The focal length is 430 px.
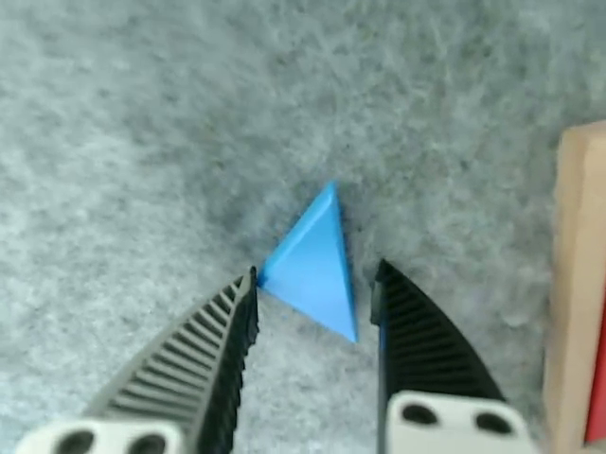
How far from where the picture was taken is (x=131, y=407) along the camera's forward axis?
0.259 feet

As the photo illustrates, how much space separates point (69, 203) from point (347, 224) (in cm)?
7.2

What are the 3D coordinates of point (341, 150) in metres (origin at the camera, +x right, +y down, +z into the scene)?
(0.010, -0.020, 0.106)

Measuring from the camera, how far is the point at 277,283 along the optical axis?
0.118 m

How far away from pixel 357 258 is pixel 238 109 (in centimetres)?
5.1

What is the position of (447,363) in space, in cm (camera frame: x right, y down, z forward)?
(3.0, 2.7, 8.8)

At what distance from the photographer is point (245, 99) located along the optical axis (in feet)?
0.330

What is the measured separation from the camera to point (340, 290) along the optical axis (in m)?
0.117

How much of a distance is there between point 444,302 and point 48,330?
117 millimetres

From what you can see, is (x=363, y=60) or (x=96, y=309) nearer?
(x=363, y=60)

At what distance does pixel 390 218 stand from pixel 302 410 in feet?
0.238

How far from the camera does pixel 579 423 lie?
13.8 cm

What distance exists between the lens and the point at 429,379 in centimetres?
8.4

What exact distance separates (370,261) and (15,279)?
9.9cm

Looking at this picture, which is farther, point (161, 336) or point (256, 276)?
point (256, 276)

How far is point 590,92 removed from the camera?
101mm

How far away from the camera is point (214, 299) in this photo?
4.27 inches

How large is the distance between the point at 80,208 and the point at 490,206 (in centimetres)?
10.7

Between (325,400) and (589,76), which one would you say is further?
(325,400)

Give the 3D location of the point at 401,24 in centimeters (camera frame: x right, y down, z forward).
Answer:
(2.2, -4.5, 9.5)

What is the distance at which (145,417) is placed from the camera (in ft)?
0.249
